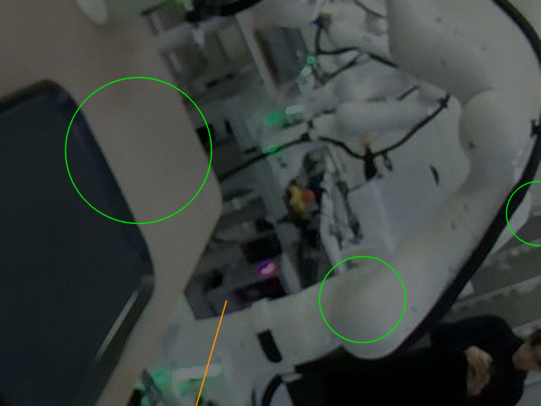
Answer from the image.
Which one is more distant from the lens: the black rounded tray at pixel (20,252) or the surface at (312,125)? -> The surface at (312,125)
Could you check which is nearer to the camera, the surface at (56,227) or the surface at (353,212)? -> The surface at (56,227)
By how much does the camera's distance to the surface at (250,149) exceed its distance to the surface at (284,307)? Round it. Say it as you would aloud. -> One hundred thirty-seven centimetres
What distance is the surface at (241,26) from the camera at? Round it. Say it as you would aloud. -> Two hundred sixteen centimetres
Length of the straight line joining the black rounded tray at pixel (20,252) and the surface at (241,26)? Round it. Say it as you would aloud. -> One hundred seventy-six centimetres
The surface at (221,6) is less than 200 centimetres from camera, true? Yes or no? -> Yes
